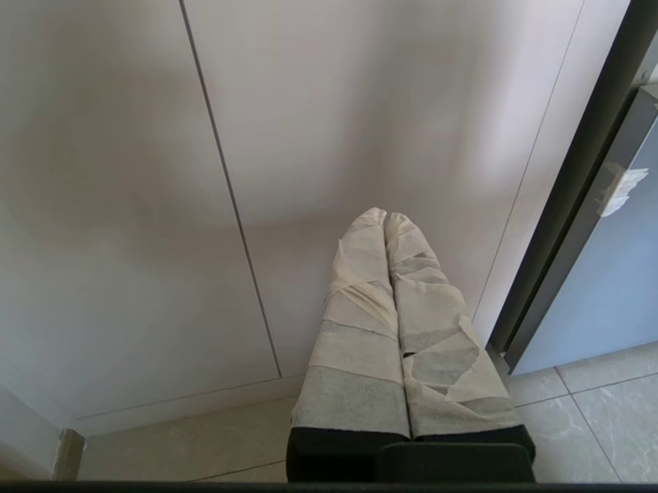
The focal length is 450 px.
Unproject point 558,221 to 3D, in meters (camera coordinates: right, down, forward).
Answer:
(0.422, -0.047, 0.807)

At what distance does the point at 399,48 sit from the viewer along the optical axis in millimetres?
521

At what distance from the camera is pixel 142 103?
1.658 feet

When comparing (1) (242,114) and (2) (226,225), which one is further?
(2) (226,225)

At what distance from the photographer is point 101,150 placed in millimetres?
535

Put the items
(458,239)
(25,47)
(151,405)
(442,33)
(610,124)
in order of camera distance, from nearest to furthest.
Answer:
(25,47), (442,33), (610,124), (458,239), (151,405)

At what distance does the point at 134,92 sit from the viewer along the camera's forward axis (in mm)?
493

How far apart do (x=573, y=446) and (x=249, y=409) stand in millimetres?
784

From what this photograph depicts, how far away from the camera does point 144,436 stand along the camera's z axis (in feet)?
3.526

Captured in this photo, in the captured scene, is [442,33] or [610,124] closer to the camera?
[442,33]

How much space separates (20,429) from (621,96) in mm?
1157

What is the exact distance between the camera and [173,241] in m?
0.662

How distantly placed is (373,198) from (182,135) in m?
0.289

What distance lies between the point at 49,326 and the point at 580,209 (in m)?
0.903

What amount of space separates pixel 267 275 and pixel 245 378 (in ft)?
1.189

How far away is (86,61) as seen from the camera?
1.512ft

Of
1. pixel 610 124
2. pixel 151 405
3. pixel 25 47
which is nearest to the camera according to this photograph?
pixel 25 47

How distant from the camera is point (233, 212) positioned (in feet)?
2.127

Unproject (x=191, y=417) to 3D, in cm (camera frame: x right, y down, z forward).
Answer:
(-33.7, 41.8, 109.9)

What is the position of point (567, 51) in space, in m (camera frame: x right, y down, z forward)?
(0.308, -0.254, 0.569)

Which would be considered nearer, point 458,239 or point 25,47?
point 25,47

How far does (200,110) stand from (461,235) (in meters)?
0.496

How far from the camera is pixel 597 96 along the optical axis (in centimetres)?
65.4
